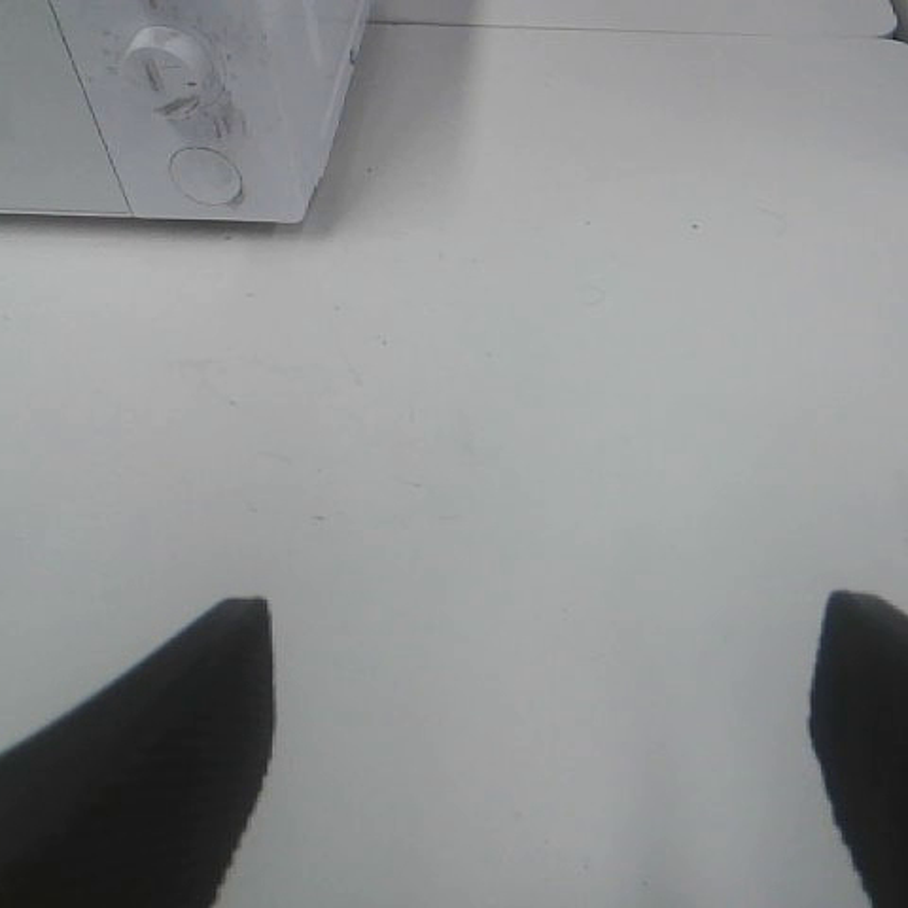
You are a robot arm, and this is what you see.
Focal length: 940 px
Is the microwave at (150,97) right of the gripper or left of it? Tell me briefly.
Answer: Left for the microwave at (150,97).
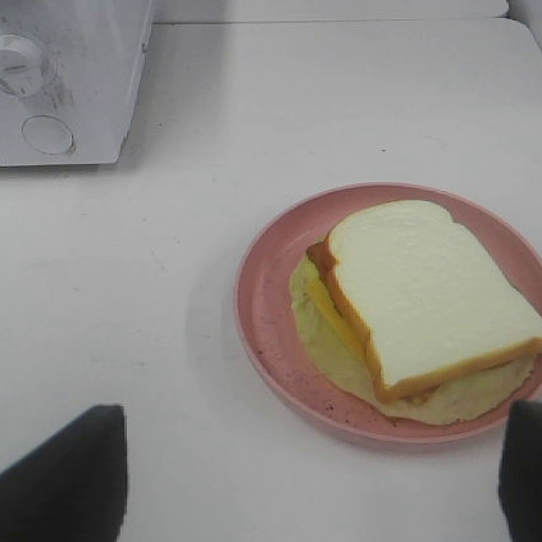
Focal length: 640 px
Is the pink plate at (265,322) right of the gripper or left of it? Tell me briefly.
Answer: Left for the pink plate at (265,322).
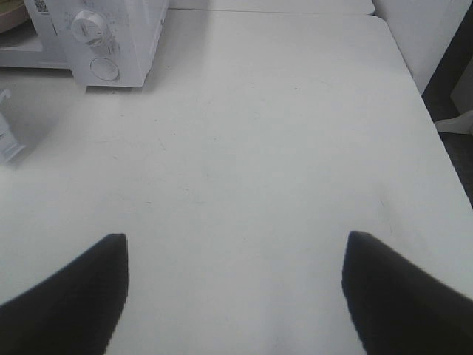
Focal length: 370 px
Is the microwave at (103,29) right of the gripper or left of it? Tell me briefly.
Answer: Left for the microwave at (103,29).
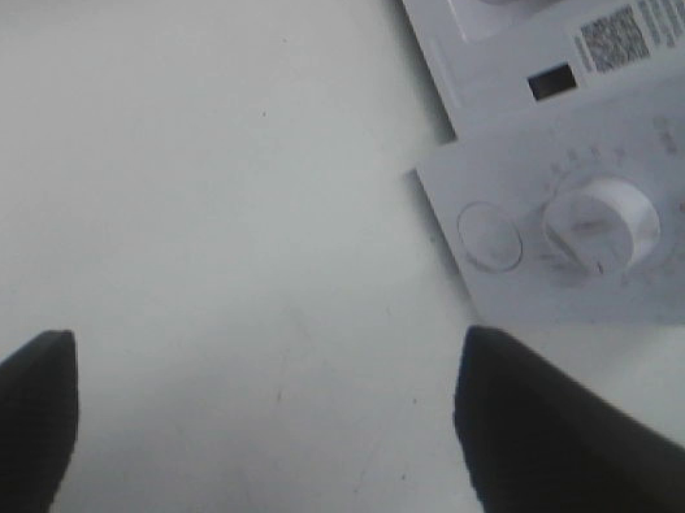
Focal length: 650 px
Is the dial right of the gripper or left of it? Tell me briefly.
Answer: Right for the dial.
